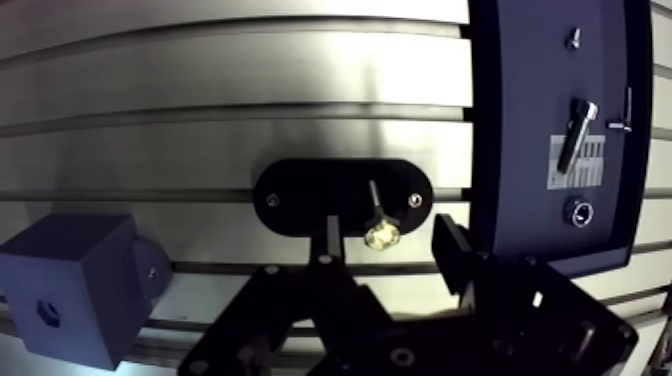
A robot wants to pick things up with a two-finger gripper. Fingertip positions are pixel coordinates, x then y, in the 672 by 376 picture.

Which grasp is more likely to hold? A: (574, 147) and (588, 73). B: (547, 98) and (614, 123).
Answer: B

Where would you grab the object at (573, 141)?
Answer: [[557, 146], [580, 155]]

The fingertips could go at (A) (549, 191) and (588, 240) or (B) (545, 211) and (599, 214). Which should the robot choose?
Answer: B

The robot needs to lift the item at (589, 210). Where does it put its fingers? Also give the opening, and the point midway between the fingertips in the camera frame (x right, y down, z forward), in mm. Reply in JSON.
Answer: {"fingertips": [[542, 216], [603, 204]], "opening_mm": 58, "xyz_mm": [173, 13, 221]}

